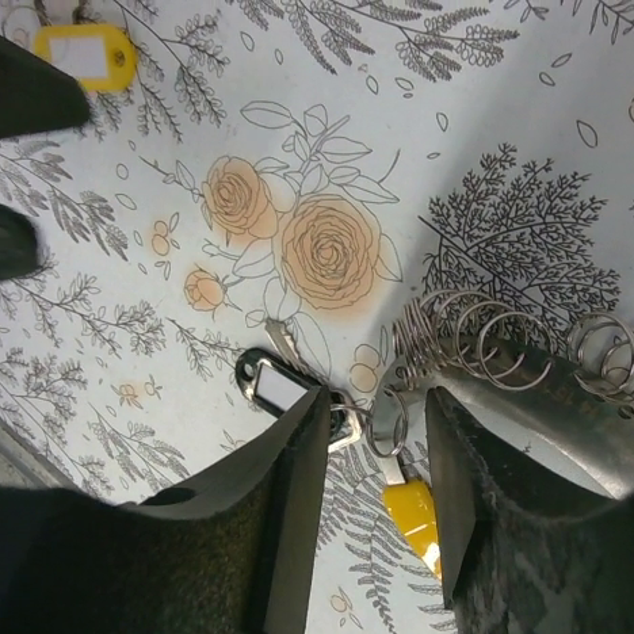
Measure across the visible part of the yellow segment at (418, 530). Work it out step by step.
Physical span ≈ 3.1 cm
Edge pixels: (403, 484), (431, 569)
Apparent span = √((431 - 403)² + (569 - 484)²) = 89 px
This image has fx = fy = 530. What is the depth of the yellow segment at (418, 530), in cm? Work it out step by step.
Distance from the camera = focal length × physical span / apparent span = 530 × 3.1 / 89 = 18.5 cm
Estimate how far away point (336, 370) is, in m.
0.187
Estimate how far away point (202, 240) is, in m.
0.198
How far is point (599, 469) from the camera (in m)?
0.157
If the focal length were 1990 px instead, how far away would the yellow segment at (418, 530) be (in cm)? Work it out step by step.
Distance from the camera = focal length × physical span / apparent span = 1990 × 3.1 / 89 = 69.3 cm
